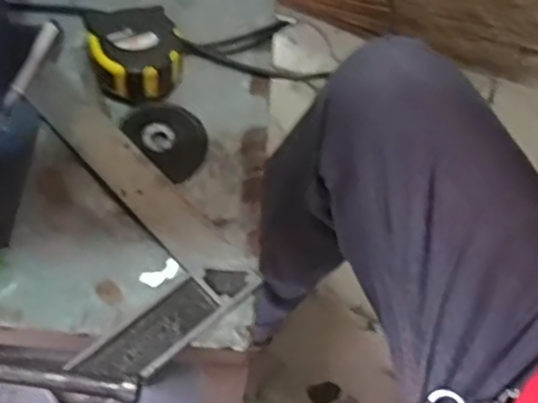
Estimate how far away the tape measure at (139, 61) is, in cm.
65.9
